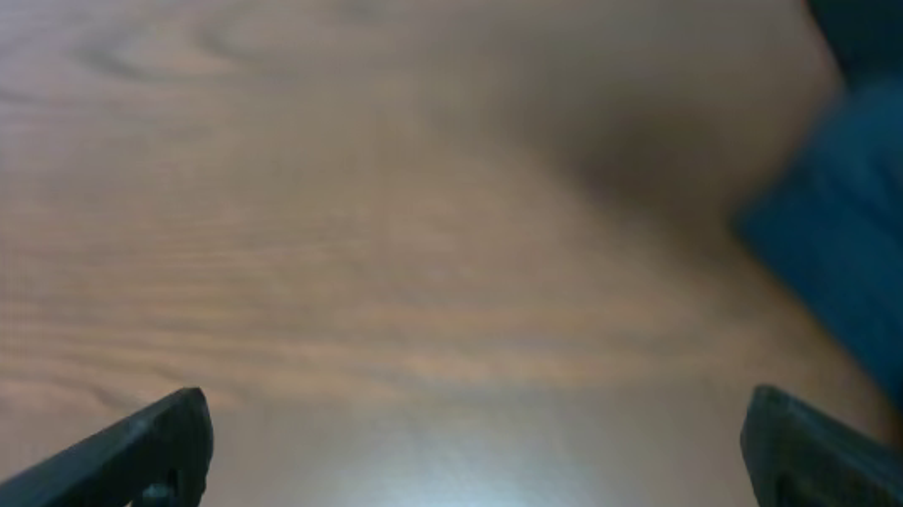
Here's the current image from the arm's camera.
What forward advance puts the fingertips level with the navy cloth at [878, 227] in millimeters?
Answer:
153 mm.
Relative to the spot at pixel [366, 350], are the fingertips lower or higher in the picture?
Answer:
Lower.
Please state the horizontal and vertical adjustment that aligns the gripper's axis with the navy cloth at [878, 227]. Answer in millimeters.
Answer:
Right: 182 mm, then down: 28 mm.
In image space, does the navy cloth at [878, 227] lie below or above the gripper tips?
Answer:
Above.
